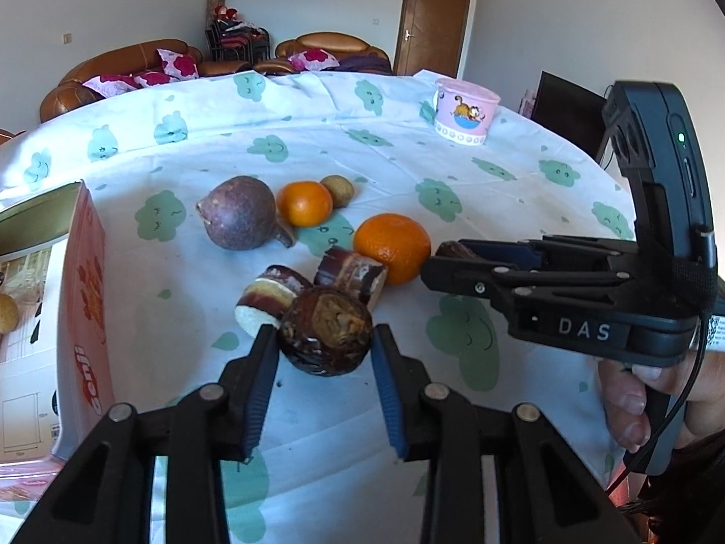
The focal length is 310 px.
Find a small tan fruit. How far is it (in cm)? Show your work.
Location: (339, 187)
Edges: (332, 174), (347, 204)
Size in the image = sqrt((347 - 332)^2 + (204 - 174)^2) = 34 px
Real size: about 2.6 cm
Depth = focal length * real size / size in the image = 310 * 2.6 / 34 = 23.7 cm
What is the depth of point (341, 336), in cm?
10.9
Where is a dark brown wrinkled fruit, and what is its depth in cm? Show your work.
Location: (326, 332)
Edges: (286, 313), (366, 353)
Size in the image = sqrt((366 - 286)^2 + (353 - 313)^2) = 89 px
Real size: about 3.4 cm
Depth = focal length * real size / size in the image = 310 * 3.4 / 89 = 11.8 cm
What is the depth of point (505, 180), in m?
0.33
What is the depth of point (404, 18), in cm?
307.5
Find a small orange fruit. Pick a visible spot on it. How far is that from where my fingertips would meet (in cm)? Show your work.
Where the fingertips would meet: pixel (323, 335), depth: about 13.1 cm
Small orange fruit: pixel (306, 203), depth: about 20.8 cm
Ahead = object depth - fingertip depth = 20.8 - 13.1 = 7.7 cm
Right of the fingertips: about -1.2 cm
Down from the fingertips: about -6.9 cm
Distance = sqrt(ahead^2 + right^2 + down^2) = sqrt(7.7^2 + (-1.2)^2 + (-6.9)^2) = 10.4 cm
